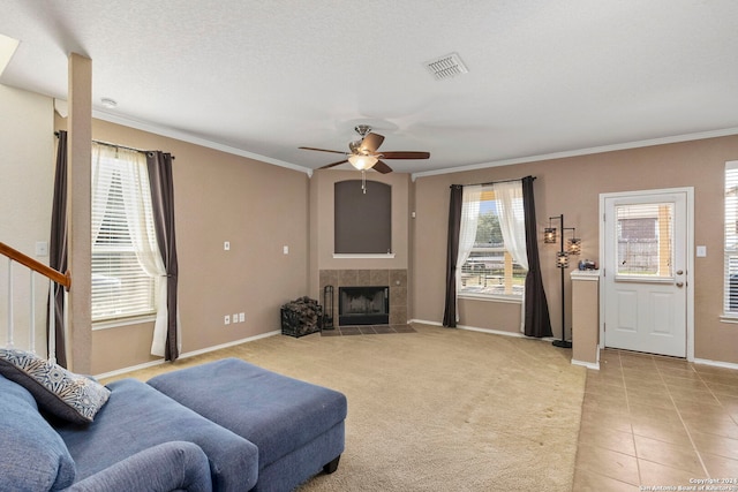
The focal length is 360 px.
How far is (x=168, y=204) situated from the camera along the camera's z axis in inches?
156

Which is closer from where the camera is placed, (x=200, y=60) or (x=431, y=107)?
(x=200, y=60)

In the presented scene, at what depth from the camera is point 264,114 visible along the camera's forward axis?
3.58 metres

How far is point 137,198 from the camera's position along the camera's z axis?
12.5 ft

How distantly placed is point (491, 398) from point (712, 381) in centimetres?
234

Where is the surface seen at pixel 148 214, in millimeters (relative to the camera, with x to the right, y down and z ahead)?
(-2400, -338, 3883)

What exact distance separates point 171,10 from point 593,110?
11.7 ft

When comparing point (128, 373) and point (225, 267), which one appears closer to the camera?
point (128, 373)

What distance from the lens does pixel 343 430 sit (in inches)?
85.9

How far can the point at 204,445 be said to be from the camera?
154 cm

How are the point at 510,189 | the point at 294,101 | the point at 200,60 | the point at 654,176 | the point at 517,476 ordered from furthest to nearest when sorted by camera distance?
1. the point at 510,189
2. the point at 654,176
3. the point at 294,101
4. the point at 200,60
5. the point at 517,476

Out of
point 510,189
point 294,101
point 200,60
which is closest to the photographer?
point 200,60

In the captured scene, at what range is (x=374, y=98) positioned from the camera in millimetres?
3162

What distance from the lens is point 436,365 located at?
158 inches

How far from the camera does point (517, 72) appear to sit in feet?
8.82

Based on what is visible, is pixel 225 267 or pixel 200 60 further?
pixel 225 267

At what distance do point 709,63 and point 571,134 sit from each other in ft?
5.23

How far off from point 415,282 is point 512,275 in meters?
1.63

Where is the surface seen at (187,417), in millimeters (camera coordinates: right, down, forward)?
(-882, 834, 1734)

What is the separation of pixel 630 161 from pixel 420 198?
117 inches

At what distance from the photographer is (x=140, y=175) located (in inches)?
150

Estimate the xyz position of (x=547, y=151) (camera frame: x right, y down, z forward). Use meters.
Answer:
(2.44, -1.30, 4.90)

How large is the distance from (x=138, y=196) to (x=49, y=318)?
55.4 inches
